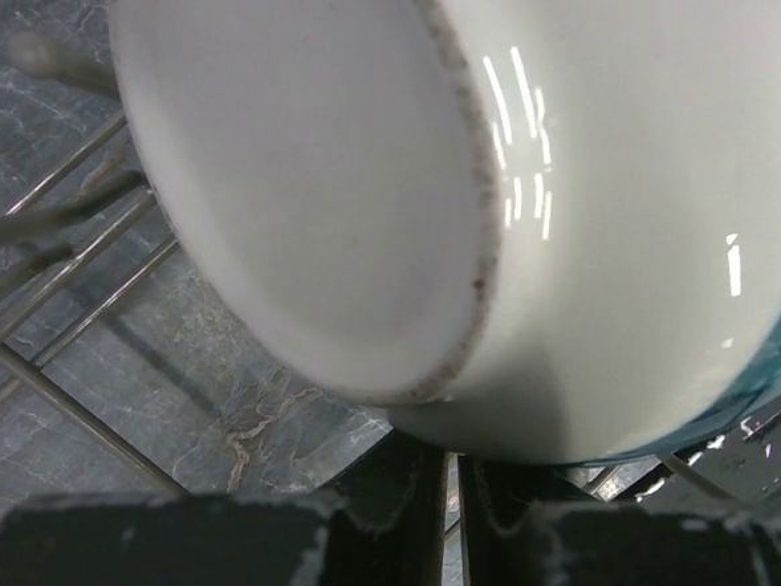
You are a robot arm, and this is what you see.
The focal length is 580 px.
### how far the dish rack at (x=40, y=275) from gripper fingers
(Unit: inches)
Estimated at 5.0 in.

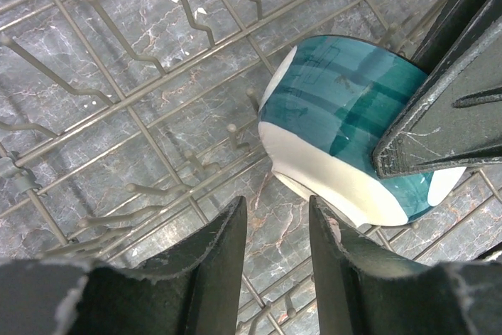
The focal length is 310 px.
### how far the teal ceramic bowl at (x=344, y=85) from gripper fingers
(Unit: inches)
Estimated at 2.5 in.

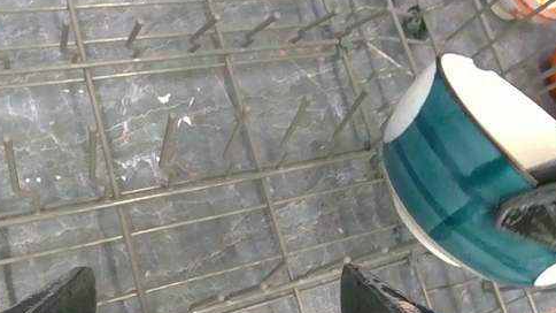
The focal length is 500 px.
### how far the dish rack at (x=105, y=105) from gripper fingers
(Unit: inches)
Estimated at 10.7 in.

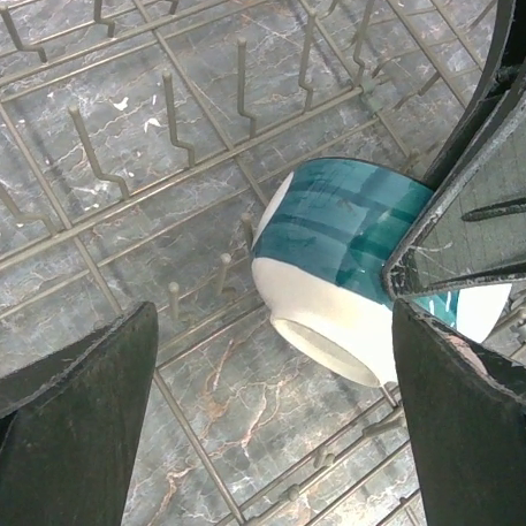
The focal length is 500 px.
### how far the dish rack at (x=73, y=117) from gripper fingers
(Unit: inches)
Estimated at 9.8 in.

